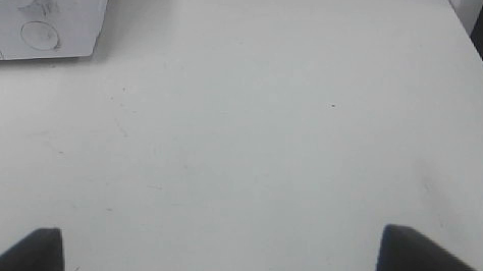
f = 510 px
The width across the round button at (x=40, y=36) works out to 3.6 centimetres.
